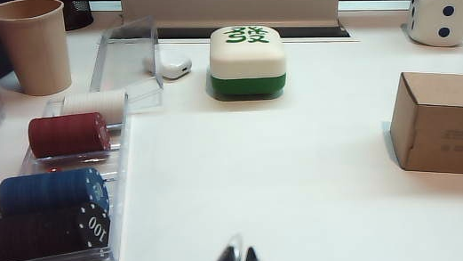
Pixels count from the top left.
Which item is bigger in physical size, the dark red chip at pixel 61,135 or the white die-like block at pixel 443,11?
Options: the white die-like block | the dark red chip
the white die-like block
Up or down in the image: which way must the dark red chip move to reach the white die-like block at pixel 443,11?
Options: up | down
up
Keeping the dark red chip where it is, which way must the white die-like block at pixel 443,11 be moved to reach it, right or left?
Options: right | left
left
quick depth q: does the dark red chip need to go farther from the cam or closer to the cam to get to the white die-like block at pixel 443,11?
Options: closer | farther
farther
